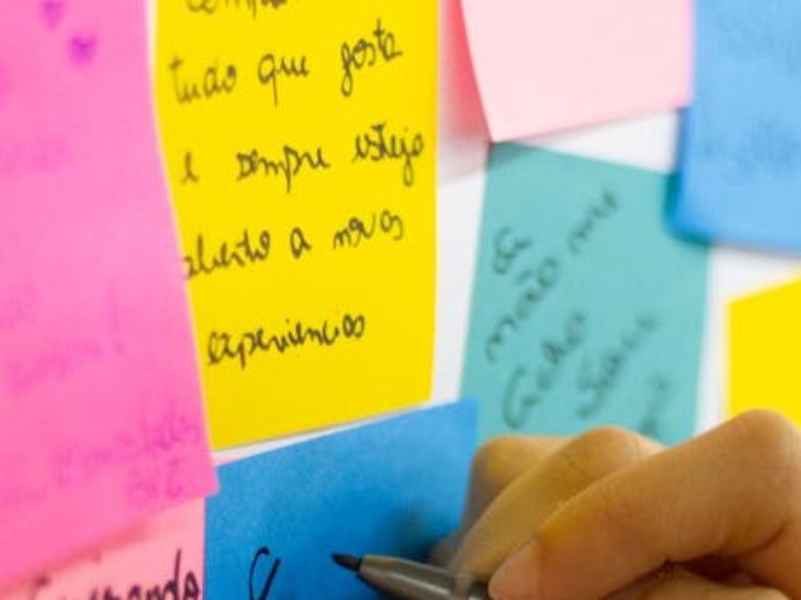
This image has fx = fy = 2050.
> Teleop here, how wide is the light blue sticky note seen at column 583, row 301 so I can set the jaws?
approx. 64 mm
> The light blue sticky note seen at column 583, row 301 is how far from the camera?
approx. 480 mm
